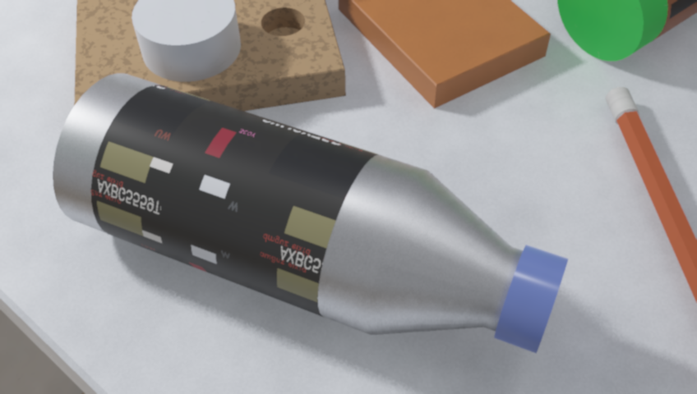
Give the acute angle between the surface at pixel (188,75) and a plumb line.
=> approximately 0°
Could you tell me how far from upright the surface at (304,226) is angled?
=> approximately 52°
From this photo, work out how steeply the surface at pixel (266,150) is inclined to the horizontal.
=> approximately 2°
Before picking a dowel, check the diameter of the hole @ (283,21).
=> approximately 19 mm
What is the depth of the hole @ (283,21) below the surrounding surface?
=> approximately 11 mm
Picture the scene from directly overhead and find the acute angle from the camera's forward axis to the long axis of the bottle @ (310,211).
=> approximately 65°
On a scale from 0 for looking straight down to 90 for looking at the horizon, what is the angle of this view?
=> approximately 38°
